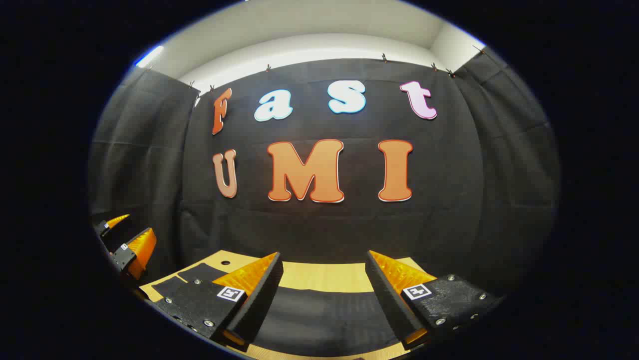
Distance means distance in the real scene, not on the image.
The spot at pixel x=263, y=89 from the spot at pixel x=421, y=229, distance?
Answer: 124.0 cm
How far apart are the spot at pixel x=392, y=72 and the pale wooden table at x=324, y=275 in real space, point to point?
Answer: 127.8 cm
Give me the range from the camera to the spot at pixel x=313, y=149.
Answer: 68.8 cm
Less than 200 cm from the camera: is that where the spot at pixel x=392, y=72 is? Return a boolean.
Answer: True
